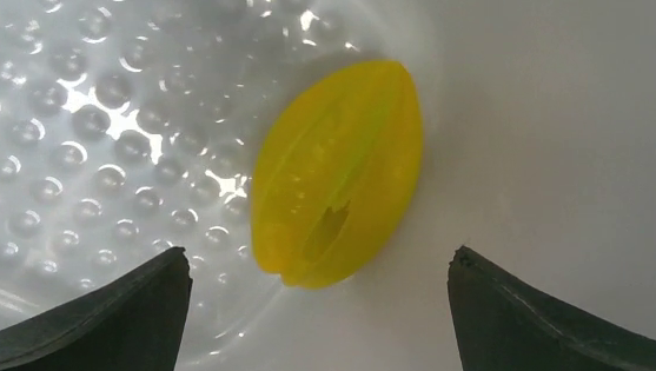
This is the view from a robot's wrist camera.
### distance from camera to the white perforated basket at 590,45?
5.2 in.

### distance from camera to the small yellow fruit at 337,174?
7.4 in.

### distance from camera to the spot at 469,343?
5.0 in.

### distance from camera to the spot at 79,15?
7.6 in.

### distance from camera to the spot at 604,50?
5.0 in.

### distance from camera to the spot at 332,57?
8.5 in.

